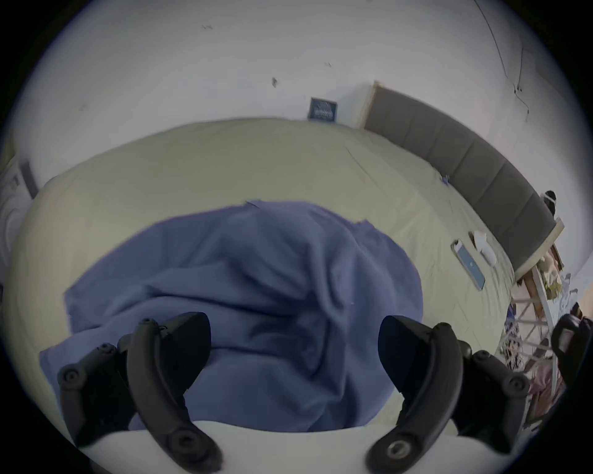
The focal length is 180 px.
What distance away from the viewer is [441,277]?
251 millimetres

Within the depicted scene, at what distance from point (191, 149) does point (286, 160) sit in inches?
10.34

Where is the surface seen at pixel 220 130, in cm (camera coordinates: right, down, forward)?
(-26.4, -36.9, 49.2)

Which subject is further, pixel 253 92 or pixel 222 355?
pixel 253 92

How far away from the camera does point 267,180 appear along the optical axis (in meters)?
0.320

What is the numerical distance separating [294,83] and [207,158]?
67.0 cm

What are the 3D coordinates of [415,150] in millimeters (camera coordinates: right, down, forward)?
(548, -407, 627)

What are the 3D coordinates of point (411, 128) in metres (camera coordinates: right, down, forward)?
(0.538, -0.513, 0.601)

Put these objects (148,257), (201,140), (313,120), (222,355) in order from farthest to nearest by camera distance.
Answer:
(313,120) > (201,140) > (148,257) > (222,355)

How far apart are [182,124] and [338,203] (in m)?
0.760

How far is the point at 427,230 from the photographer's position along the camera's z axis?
1.069ft

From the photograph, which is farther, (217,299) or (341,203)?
(341,203)

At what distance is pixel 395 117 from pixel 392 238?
78.1 cm

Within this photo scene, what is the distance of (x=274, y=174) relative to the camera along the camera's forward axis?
13.31 inches

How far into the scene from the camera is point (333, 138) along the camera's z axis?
1.910 feet

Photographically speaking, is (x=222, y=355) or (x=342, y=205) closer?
(x=222, y=355)

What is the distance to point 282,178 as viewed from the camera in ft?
1.095

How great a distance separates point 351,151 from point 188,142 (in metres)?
0.516

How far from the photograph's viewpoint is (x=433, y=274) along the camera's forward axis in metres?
0.251

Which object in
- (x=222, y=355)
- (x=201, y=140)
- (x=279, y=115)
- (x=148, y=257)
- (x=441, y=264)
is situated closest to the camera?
(x=222, y=355)

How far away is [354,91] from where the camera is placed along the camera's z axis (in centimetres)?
77.1

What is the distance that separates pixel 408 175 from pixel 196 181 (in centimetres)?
61.7

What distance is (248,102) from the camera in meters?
0.631
